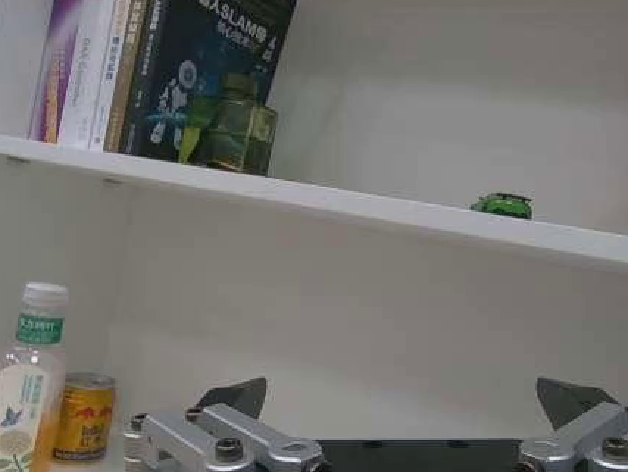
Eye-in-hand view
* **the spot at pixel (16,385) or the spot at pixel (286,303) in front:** the spot at pixel (16,385)
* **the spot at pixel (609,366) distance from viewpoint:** 57.5 cm
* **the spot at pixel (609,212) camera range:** 58.7 cm
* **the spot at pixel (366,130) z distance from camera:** 70.8 cm
